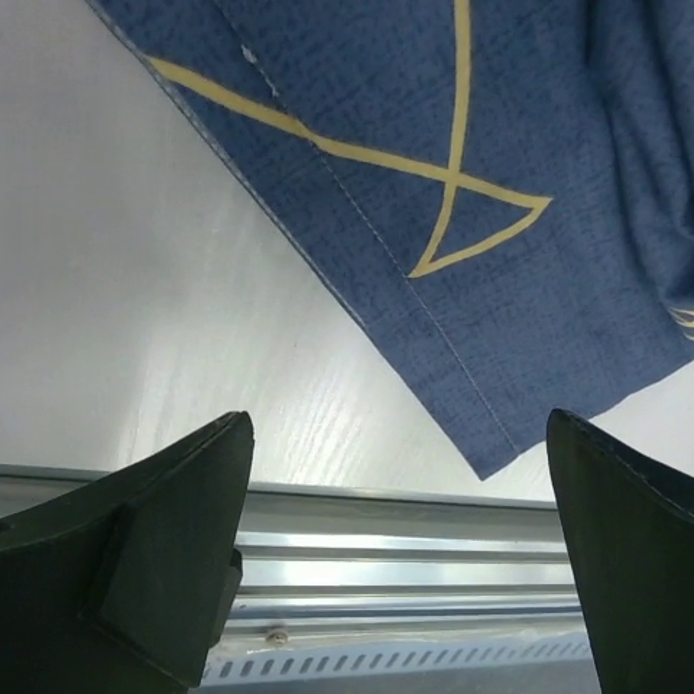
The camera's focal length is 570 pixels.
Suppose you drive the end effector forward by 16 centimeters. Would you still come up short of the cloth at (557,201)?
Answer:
No
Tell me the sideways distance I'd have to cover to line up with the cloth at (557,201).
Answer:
Looks like 1.9 inches right.
